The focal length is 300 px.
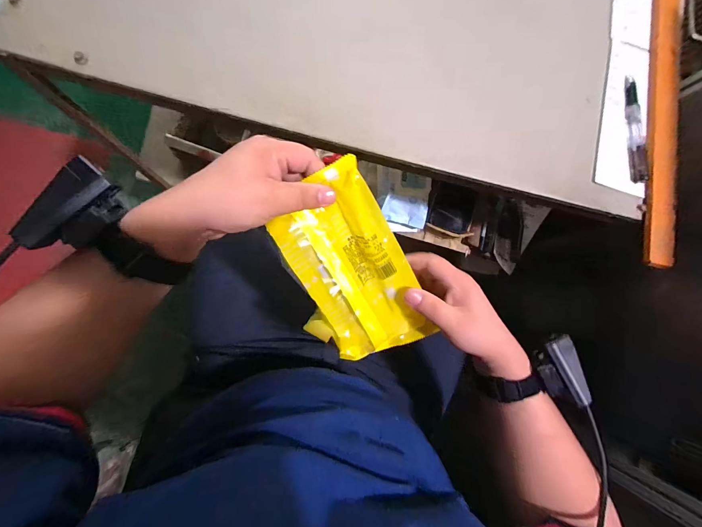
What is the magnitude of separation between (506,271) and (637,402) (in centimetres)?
26.1

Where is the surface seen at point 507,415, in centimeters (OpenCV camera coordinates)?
(17.0, 16.6, 33.1)

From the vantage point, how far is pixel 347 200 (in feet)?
0.908

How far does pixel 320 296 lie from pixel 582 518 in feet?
1.060

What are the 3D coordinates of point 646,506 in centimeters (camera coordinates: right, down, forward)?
(39.1, 32.1, 40.2)

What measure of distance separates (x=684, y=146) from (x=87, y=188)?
2.610 feet

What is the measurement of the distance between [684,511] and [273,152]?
0.623 m

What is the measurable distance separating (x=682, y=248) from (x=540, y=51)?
397mm

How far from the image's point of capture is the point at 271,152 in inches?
9.91

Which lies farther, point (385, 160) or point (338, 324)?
point (385, 160)

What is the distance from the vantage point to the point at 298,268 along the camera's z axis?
0.298 m

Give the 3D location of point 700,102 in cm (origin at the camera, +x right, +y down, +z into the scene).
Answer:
(52.7, -24.2, 45.9)

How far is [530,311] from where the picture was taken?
56.7 cm

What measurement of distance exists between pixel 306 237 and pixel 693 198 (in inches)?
24.14

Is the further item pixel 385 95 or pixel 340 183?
pixel 385 95

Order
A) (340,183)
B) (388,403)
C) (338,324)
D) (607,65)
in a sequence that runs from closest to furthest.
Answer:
(340,183), (338,324), (388,403), (607,65)

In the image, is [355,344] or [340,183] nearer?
[340,183]

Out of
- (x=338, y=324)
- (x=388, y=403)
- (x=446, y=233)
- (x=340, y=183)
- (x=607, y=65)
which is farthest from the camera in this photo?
(x=446, y=233)

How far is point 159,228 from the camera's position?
0.753ft

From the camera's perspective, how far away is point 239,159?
24.9 cm

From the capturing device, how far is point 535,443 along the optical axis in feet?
1.041

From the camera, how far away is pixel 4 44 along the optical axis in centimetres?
29.6

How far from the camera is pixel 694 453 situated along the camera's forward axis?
367 millimetres
